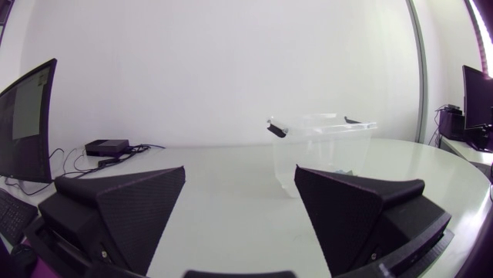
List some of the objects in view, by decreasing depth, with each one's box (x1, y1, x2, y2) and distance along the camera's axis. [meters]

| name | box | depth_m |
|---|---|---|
| black cable | [127, 144, 151, 153] | 0.759 |
| clear plastic bin | [267, 114, 377, 198] | 0.355 |

